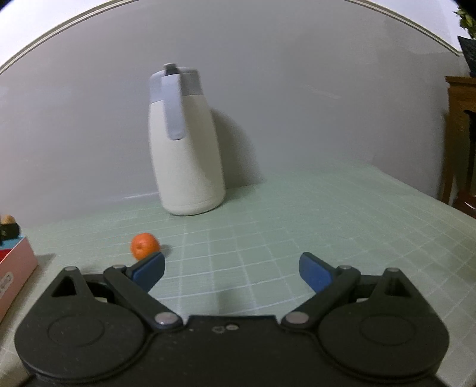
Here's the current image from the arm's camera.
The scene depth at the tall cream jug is 0.337 m.
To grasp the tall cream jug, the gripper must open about 0.117 m.
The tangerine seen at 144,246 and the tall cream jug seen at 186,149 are 0.165 m apart.
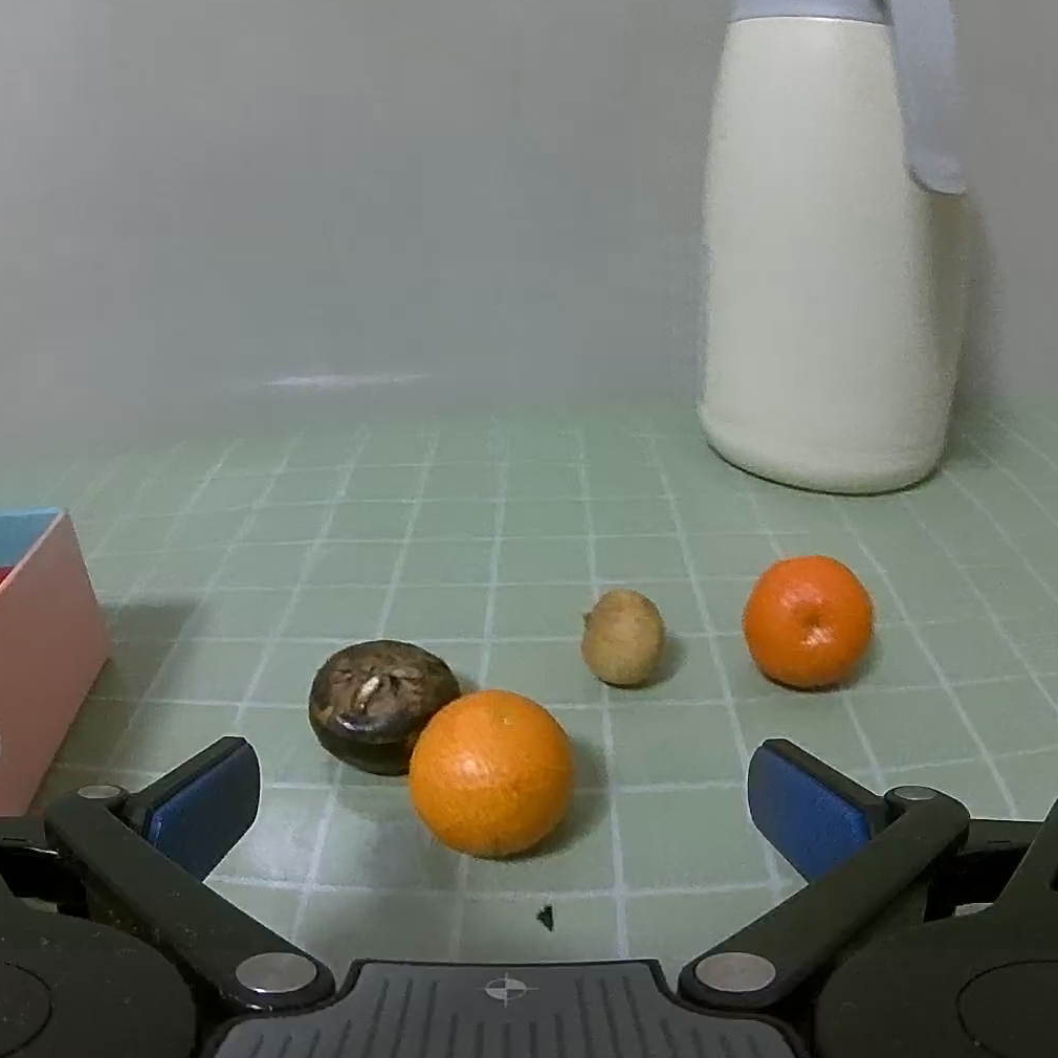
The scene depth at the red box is 0.185 m.
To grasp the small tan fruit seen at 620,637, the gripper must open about 0.024 m.
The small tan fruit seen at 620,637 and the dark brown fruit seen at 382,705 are 0.067 m apart.
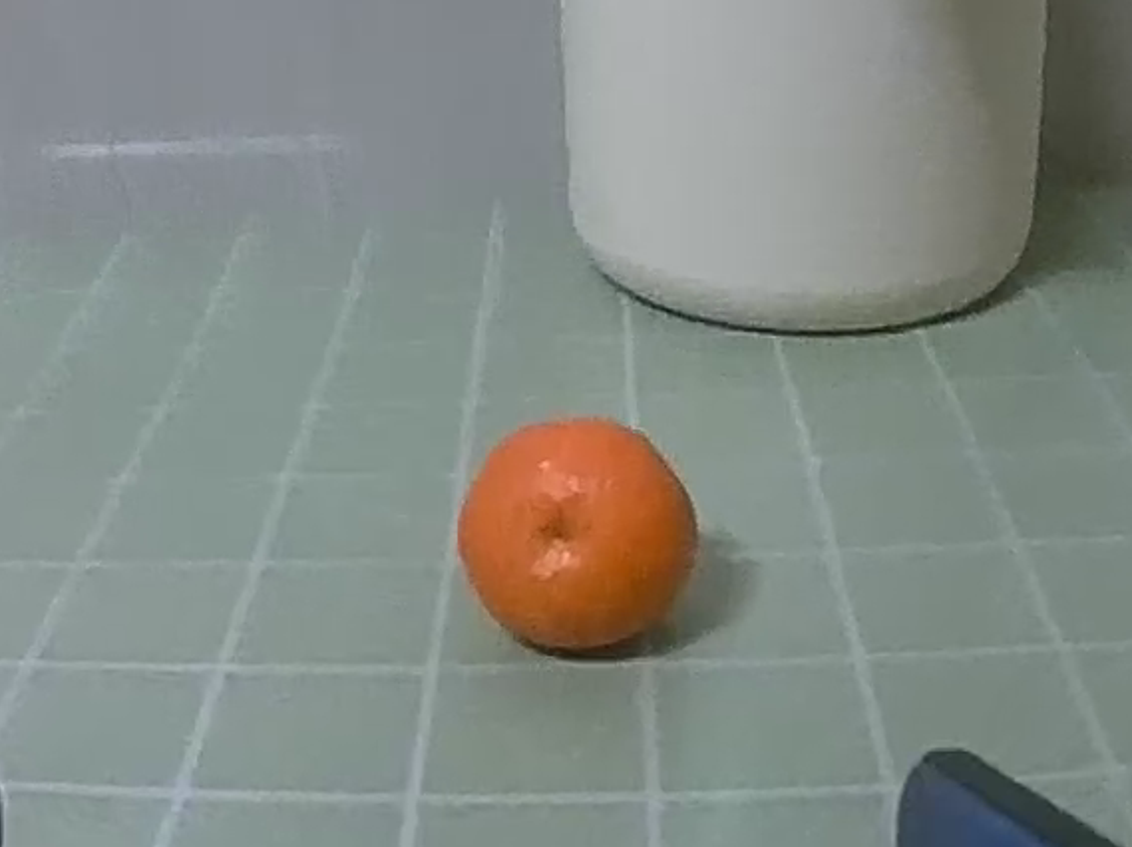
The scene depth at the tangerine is 0.228 m.
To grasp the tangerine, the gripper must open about 0.038 m.
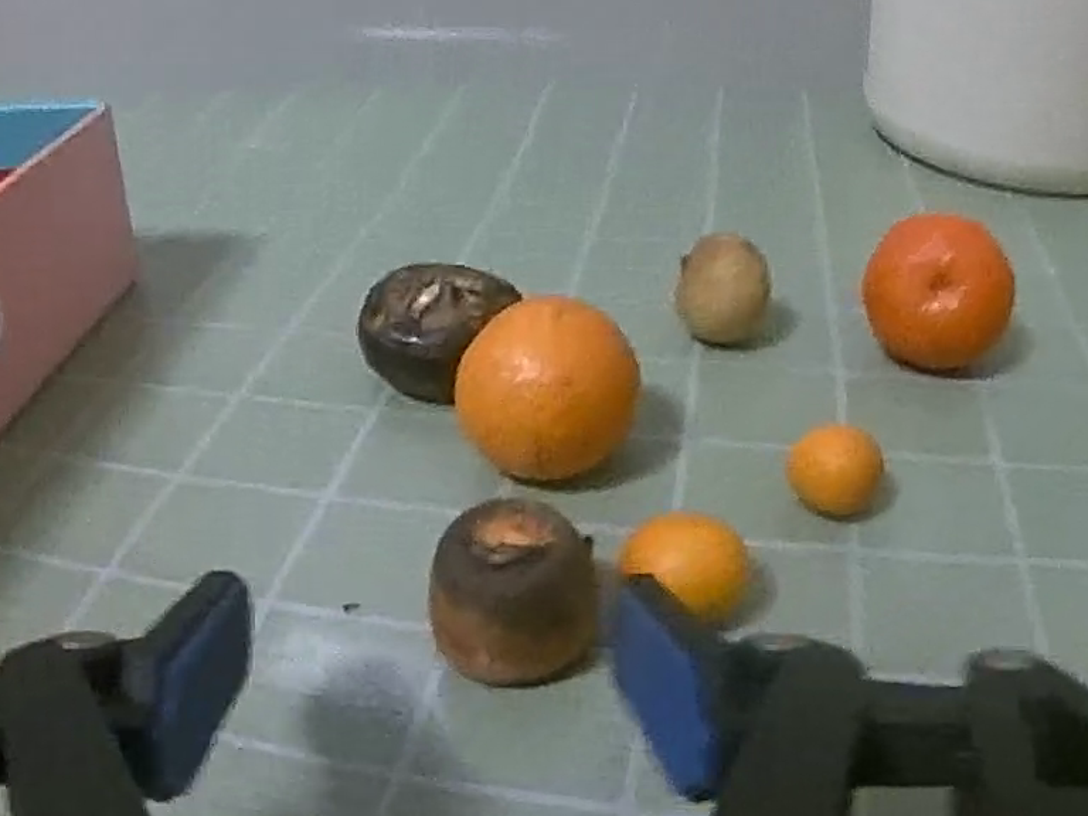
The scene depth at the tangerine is 0.223 m.
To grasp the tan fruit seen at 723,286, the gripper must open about 0.024 m.
